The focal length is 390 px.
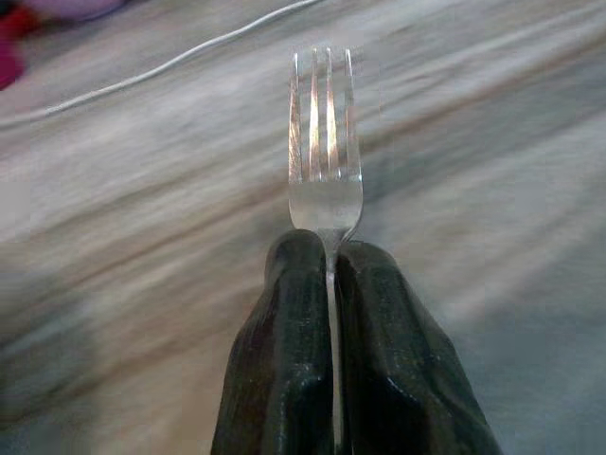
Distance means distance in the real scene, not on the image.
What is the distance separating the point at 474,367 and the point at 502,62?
150mm

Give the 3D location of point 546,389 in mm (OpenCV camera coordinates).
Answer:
(58, 39, 91)

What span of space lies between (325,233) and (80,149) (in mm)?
161

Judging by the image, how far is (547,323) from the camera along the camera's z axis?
10.1 centimetres

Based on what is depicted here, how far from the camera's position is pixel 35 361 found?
0.127 meters

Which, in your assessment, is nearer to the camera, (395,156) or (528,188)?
(528,188)

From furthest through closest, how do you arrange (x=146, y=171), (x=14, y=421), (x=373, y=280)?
(x=146, y=171) → (x=14, y=421) → (x=373, y=280)

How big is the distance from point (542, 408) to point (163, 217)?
143mm

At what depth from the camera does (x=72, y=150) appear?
0.701ft

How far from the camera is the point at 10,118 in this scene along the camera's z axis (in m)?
0.259

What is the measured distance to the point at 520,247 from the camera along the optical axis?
116 mm

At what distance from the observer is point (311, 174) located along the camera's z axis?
0.151 m

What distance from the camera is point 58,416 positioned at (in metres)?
0.113

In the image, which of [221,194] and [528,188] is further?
[221,194]

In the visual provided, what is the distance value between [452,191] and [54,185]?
0.190m

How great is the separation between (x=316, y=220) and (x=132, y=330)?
7.3 centimetres

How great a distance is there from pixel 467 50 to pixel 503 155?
81mm

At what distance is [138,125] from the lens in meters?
0.215

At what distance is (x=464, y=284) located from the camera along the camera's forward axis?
11.3cm

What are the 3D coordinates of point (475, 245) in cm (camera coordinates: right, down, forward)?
(5.4, 0.6, 12.0)

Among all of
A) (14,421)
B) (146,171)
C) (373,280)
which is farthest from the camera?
(146,171)

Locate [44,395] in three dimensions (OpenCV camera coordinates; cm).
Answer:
(-8.2, 5.3, 11.8)

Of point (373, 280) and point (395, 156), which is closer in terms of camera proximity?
point (373, 280)
